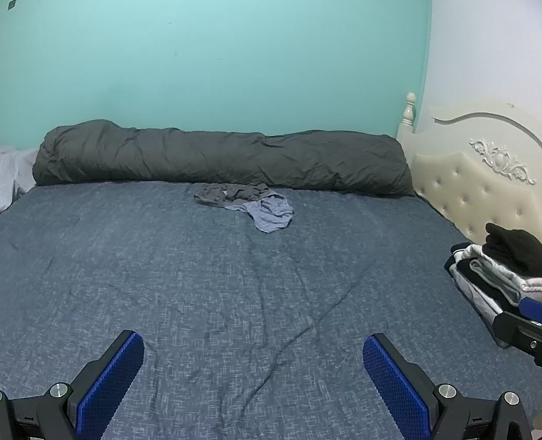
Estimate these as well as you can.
Q1. Give me the range from the camera to the spot at (92, 386). Answer in a sentence.
A1. The depth is 2.3 inches.

Q2. What's the z-distance of the spot at (136, 385) from the camera? Tell me briefly.
A2. About 13.1 inches from the camera.

Q3. Tell me how far into the scene the spot at (88, 338) sits, measured from the camera. Tell me briefly.
A3. About 15.0 inches.

Q4. How far off is the spot at (353, 302) from whoever took this picture? Tell me briefly.
A4. Approximately 23.9 inches.

Q5. How far is the spot at (139, 416) from me, looking through this camera? Tell me briefly.
A5. Looks like 11.3 inches.

